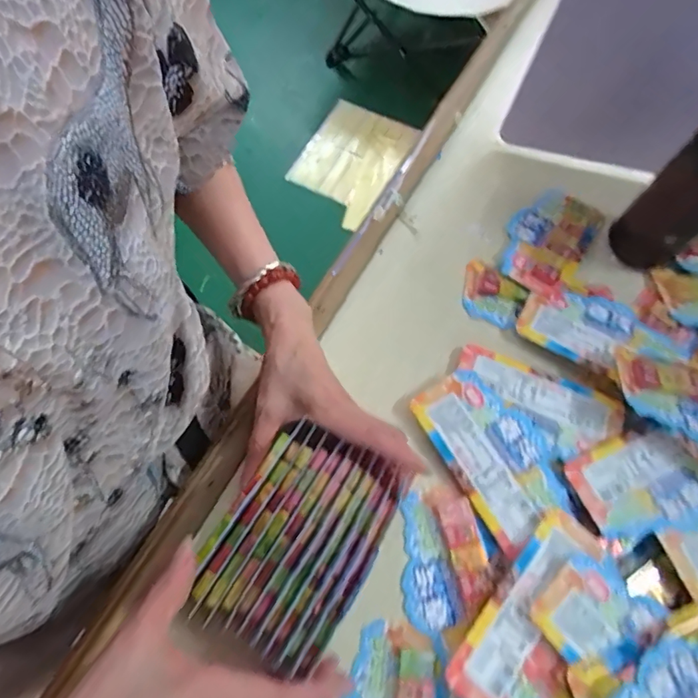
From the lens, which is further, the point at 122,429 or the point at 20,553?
the point at 122,429

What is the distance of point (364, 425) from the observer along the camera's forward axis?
0.343 metres

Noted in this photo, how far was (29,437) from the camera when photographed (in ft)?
0.672

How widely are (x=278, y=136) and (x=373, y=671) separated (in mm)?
1653

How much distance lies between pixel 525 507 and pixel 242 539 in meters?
0.217

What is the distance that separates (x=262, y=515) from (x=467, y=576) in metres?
0.158

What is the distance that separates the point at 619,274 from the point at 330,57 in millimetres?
1389

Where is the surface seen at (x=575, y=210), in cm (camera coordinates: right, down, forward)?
(23.3, -14.3, 50.6)

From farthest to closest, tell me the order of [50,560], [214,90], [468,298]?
[468,298] → [214,90] → [50,560]

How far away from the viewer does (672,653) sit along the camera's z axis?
33.8 centimetres

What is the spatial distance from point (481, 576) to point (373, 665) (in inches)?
3.85

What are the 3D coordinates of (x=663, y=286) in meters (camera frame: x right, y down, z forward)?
(0.302, -0.060, 0.477)

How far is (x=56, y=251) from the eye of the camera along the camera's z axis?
18.4 centimetres

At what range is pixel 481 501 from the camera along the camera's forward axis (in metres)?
0.386

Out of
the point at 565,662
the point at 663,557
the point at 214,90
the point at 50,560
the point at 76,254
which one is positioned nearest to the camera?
the point at 76,254

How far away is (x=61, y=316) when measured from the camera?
0.637 feet

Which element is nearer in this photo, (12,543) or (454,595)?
(12,543)

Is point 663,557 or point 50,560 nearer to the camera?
point 50,560

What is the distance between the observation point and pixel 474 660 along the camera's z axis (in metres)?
0.335

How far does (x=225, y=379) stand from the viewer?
17.17 inches

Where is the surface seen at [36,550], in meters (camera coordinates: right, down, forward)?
(-0.154, 0.099, 0.241)

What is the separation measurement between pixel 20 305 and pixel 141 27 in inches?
5.45

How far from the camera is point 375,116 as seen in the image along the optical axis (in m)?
1.460
